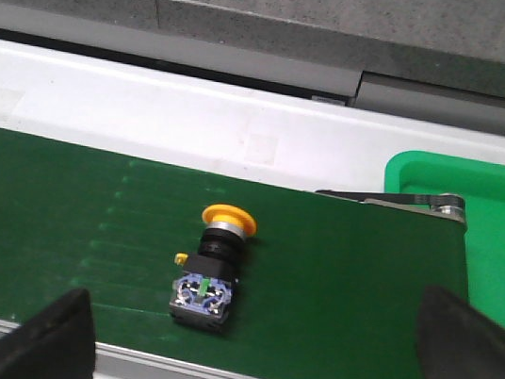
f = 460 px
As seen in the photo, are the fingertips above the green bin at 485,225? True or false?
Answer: false
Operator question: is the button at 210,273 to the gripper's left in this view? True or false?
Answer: true
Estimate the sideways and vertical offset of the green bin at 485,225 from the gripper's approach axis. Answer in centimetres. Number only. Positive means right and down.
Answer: [20.8, 10.8]
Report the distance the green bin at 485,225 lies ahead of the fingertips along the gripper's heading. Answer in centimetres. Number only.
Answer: 30.1
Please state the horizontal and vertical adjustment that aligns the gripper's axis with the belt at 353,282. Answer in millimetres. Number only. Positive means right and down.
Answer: [63, 97]
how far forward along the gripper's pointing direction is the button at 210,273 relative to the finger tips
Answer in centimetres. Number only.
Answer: 15.1
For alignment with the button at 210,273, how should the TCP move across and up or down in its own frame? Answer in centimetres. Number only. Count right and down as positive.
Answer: [-3.2, 7.4]
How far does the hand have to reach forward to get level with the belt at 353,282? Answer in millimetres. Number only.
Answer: 181
